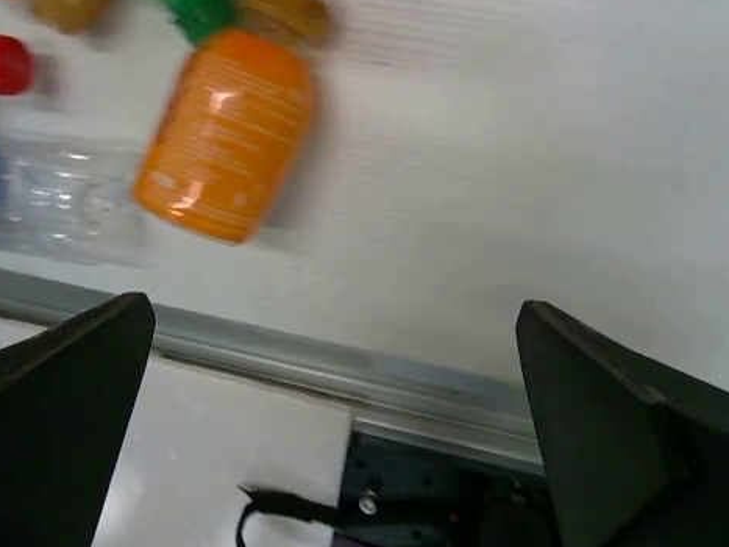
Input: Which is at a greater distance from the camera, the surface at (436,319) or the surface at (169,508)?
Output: surface at (169,508)
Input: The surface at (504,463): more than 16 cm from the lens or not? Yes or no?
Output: Yes
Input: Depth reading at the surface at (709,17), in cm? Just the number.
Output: 25.9
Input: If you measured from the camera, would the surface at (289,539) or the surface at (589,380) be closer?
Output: surface at (589,380)
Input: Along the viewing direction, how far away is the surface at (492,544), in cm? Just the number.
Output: 26.5
